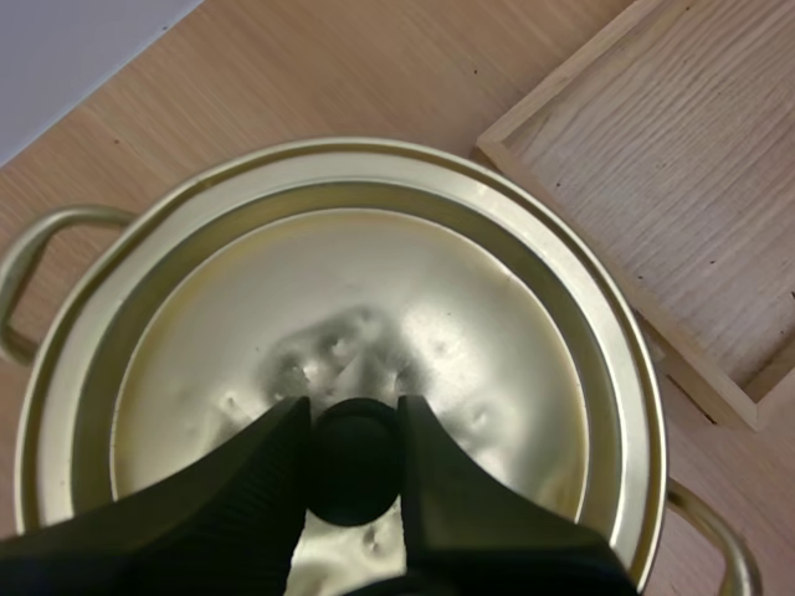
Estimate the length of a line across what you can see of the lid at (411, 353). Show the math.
True span ≈ 16.9 cm
Opposite edges: (56, 321), (652, 376)
Span in the image = √((652 - 56)² + (376 - 321)²) = 599 px
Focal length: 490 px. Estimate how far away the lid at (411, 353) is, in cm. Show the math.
Depth = focal length · true span / span in the image = 490 · 16.9 / 599 = 13.8 cm
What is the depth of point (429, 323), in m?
0.14
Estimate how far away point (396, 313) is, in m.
0.14
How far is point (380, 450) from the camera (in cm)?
11.5
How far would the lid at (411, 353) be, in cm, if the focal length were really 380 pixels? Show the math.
Depth = focal length · true span / span in the image = 380 · 16.9 / 599 = 10.7 cm
